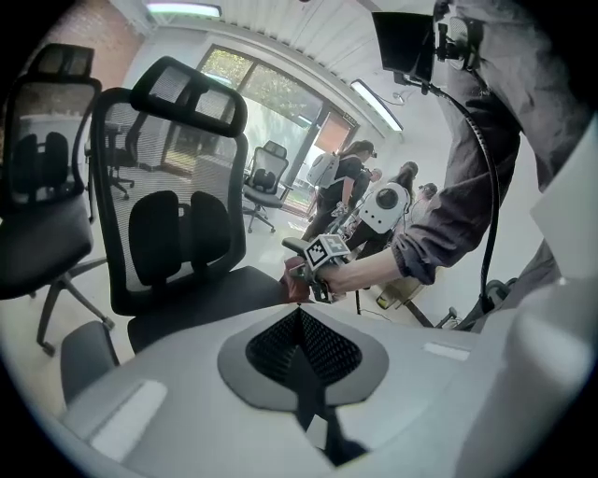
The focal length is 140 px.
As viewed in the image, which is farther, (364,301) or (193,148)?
(364,301)

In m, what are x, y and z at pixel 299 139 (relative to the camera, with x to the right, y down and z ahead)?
(0.025, -2.029, 2.655)

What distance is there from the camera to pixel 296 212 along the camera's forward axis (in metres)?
3.379

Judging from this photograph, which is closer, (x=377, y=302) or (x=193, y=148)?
(x=193, y=148)

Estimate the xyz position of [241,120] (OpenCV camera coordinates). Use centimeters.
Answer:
(-19.1, -38.4, 37.7)

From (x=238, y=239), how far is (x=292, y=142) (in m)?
2.901

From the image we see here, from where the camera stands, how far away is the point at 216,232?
432 mm

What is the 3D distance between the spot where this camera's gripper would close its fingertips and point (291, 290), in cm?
33.1

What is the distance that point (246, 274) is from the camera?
0.522 metres

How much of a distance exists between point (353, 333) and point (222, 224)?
0.495 m

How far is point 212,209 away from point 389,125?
158.74 inches

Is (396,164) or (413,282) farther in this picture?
(396,164)

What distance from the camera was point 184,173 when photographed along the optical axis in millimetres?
313

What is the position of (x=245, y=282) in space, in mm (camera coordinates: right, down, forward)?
(-194, 175, 484)

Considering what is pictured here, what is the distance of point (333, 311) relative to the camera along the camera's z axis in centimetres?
9.3

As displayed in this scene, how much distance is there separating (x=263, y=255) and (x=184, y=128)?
50.26 inches

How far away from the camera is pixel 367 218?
131.7 centimetres

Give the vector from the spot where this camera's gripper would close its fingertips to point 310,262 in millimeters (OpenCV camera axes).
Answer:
(22, 16, 231)

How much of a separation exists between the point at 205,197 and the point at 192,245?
0.152 metres

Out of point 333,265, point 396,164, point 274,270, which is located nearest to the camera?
point 333,265

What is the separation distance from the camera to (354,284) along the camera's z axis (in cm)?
27.4

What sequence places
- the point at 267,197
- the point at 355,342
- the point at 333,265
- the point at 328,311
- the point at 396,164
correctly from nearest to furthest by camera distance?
1. the point at 355,342
2. the point at 328,311
3. the point at 333,265
4. the point at 267,197
5. the point at 396,164

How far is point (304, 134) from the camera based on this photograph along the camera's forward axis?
2.628 m

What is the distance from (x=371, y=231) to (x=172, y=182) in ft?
4.829

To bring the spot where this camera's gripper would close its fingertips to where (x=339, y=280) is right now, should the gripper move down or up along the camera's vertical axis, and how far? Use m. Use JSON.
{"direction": "down", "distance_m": 0.048}

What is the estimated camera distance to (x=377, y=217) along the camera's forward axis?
1266 mm

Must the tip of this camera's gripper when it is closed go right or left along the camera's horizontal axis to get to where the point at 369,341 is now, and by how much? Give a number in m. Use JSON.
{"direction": "right", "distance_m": 0.028}
